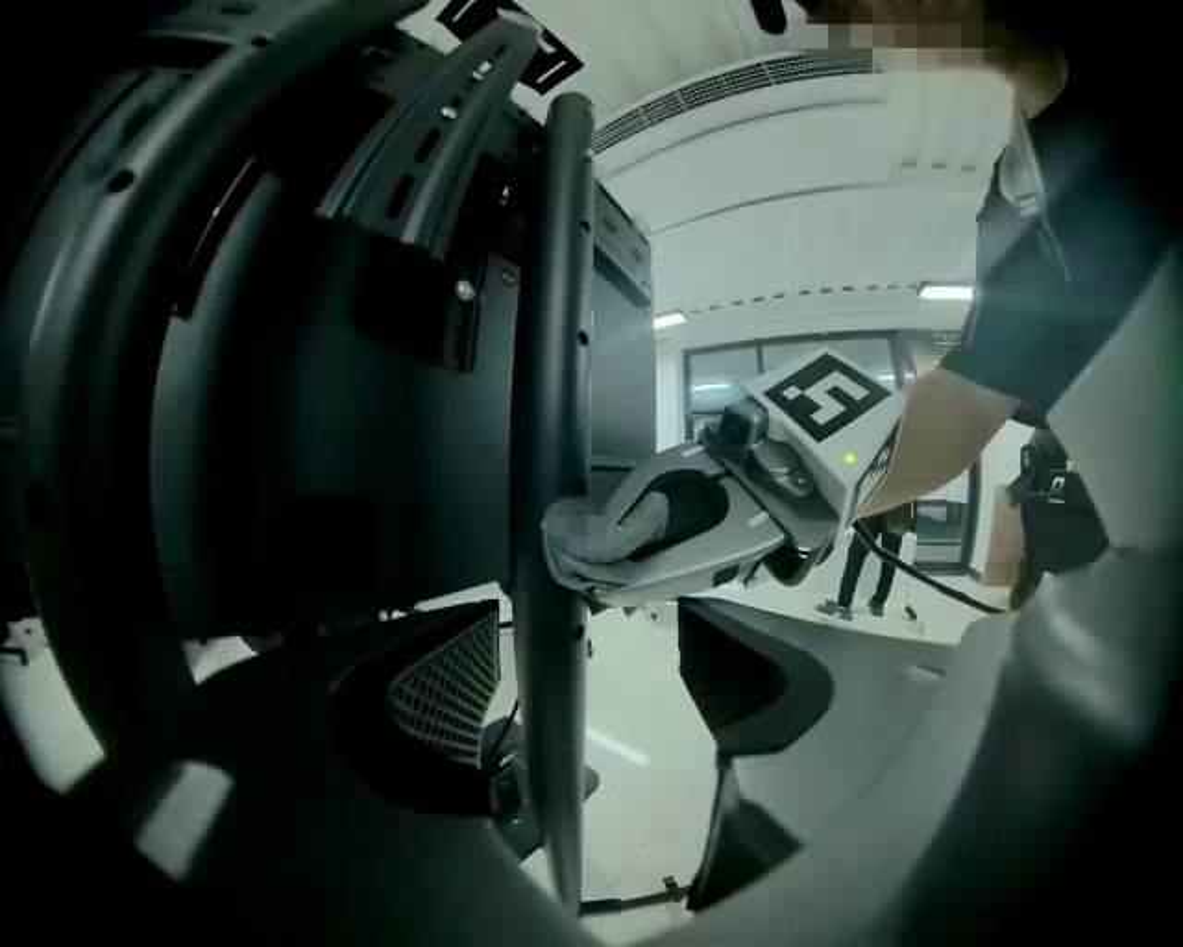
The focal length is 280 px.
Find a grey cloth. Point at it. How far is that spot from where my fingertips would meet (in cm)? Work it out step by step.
Where the fingertips would meet: pixel (608, 596), depth ≈ 11.0 cm
Grey cloth: pixel (585, 548), depth ≈ 12.1 cm
Ahead = object depth - fingertip depth = 12.1 - 11.0 = 1.1 cm
Right of the fingertips ≈ -1.0 cm
Down from the fingertips ≈ -1.8 cm
Distance = √(ahead² + right² + down²) = √(1.1² + (-1.0)² + (-1.8)²) = 2.3 cm
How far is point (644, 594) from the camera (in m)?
0.13
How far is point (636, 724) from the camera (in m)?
1.08
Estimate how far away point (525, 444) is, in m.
0.16
